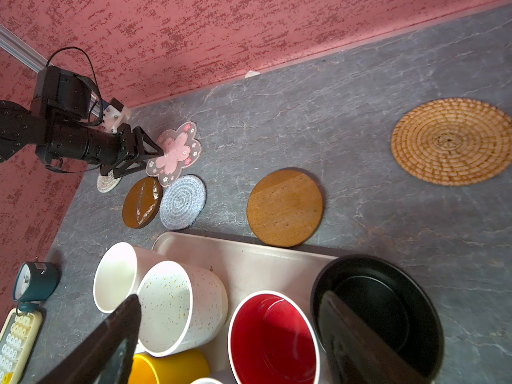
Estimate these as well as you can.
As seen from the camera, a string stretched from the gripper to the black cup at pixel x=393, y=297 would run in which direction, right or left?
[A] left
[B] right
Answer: B
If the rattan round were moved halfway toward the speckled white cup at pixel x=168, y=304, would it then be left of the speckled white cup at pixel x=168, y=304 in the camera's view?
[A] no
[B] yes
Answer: A
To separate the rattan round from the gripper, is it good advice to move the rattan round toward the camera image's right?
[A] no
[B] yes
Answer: B
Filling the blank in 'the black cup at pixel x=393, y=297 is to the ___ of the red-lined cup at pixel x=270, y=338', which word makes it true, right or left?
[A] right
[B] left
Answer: A
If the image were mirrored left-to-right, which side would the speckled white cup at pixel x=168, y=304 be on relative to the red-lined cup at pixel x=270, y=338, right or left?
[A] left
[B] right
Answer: B
